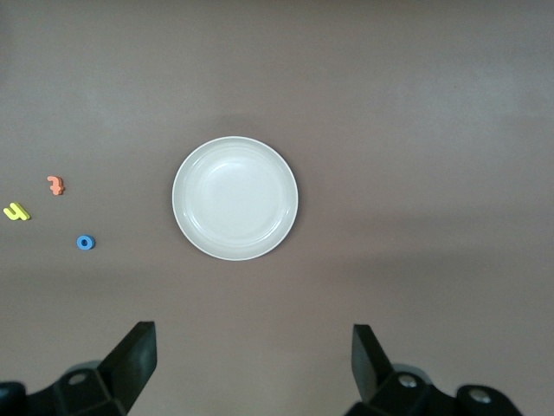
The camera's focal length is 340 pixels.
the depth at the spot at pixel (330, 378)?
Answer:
61.2 centimetres
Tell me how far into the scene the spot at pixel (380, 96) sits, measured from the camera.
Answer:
53.2 centimetres
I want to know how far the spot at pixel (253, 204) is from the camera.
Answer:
55.2 centimetres
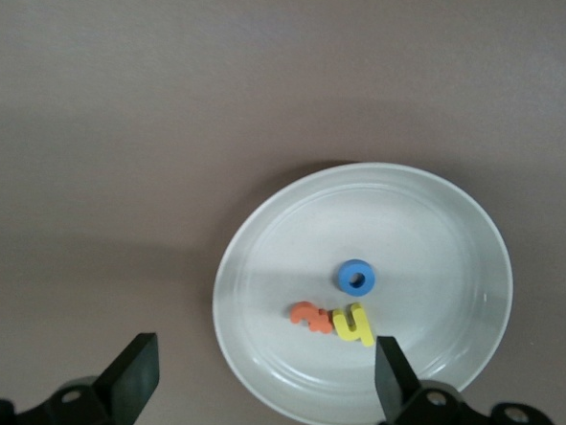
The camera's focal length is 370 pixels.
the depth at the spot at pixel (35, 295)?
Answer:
27.5 centimetres
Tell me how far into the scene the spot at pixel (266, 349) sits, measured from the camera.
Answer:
27.4 centimetres
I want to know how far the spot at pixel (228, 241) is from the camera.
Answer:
26.1 centimetres
